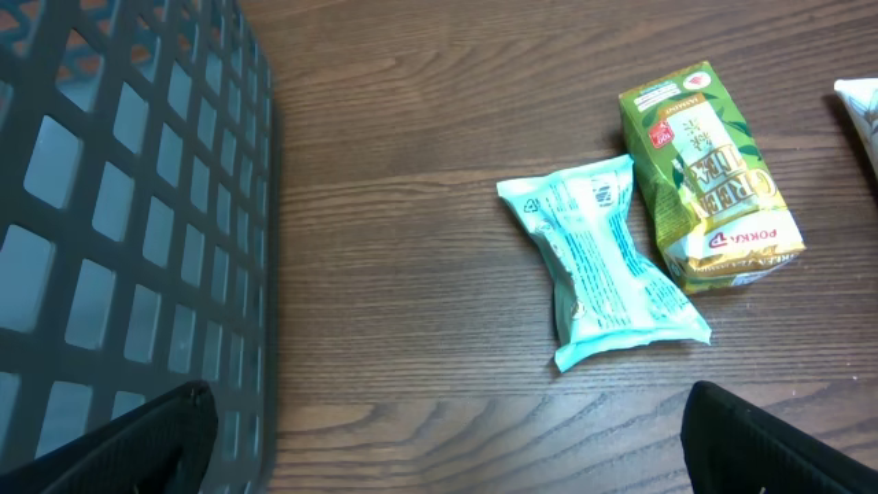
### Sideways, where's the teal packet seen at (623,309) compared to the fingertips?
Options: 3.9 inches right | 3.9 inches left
3.9 inches right

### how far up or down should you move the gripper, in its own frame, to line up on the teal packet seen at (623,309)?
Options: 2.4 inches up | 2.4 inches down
2.4 inches down

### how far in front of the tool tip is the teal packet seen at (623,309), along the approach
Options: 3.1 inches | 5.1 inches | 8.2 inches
5.1 inches

